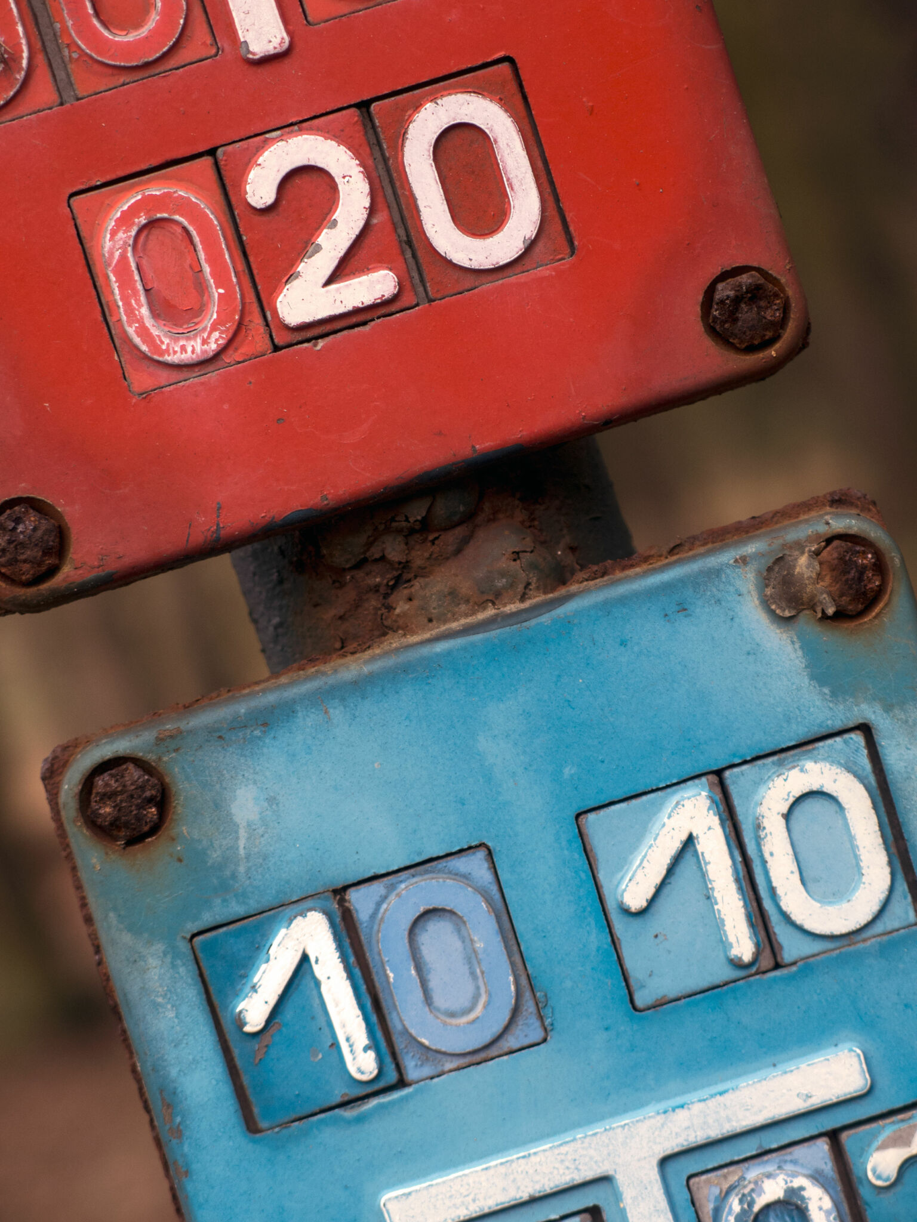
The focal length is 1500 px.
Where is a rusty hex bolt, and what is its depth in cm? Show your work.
Pixel: (126, 803)
Opposite edges: (105, 835), (144, 771)
Size in the image = sqrt((144 - 105)^2 + (835 - 771)^2) = 75 px
True size: about 1.2 cm
Depth = focal length * true size / size in the image = 1500 * 1.2 / 75 = 24.0 cm
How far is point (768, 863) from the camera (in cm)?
24.0
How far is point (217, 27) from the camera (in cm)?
23.6
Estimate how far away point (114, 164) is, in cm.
23.6
